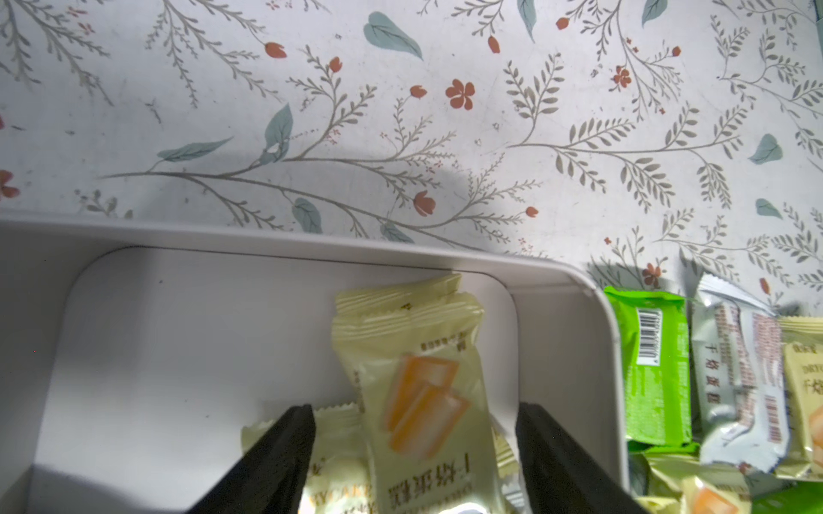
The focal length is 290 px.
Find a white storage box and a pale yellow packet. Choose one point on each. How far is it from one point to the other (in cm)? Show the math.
White storage box: pixel (164, 333), depth ≈ 11.2 cm
Pale yellow packet: pixel (409, 357), depth ≈ 9.8 cm
Offset across the image ≈ 9.6 cm
Depth offset = 11.2 − 9.8 = 1.4 cm
Straight-line distance = √(offset across the image² + depth offset²) = √(9.6² + 1.4²) = 9.7 cm
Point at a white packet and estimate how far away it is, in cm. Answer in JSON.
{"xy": [735, 329], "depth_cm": 14.8}
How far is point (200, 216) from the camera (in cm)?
12.0
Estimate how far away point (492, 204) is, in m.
0.148
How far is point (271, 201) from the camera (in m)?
0.127
